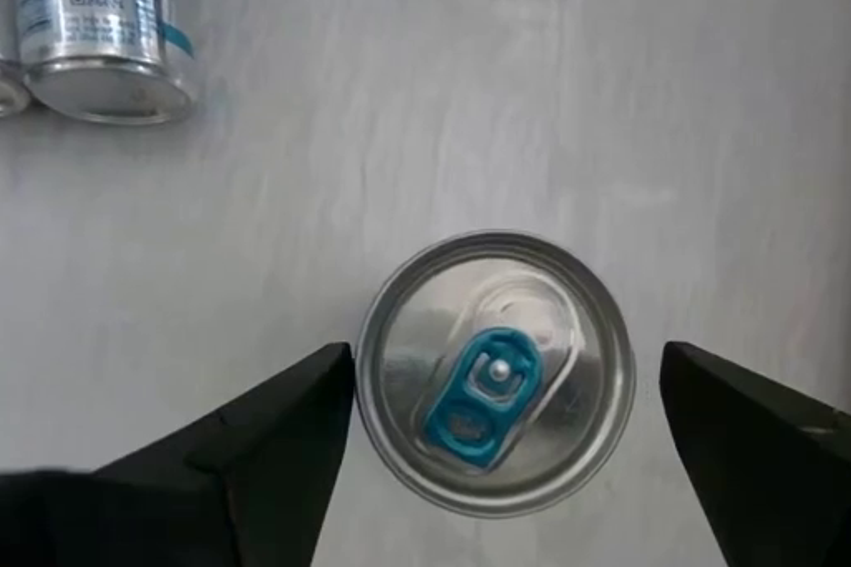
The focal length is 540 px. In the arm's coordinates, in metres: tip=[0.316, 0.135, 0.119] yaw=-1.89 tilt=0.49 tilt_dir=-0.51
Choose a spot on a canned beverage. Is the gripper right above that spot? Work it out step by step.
Canned beverage: pixel (496, 360)
Where the gripper would land: (511, 378)
Error right in the picture: about -0.004 m
Error up in the picture: about 0.004 m
Picture right, in the arm's axes = (cos(yaw), sin(yaw)) = (cos(-1.89), sin(-1.89)) = (-0.314, -0.949)
Picture up, in the arm's axes = (-sin(yaw), cos(yaw)) = (0.949, -0.314)
Move = error right * picture right + error up * picture up = -0.004 * (-0.314, -0.949) + 0.004 * (0.949, -0.314) = (0.005, 0.003) m
New position = tip + move = (0.316, 0.135) + (0.005, 0.003) = (0.321, 0.138) m
Distance to move = sqrt(0.005^2 + 0.003^2) = 0.006 m
Lined up (within 0.02 m)? 0.006 < 0.02, so yes
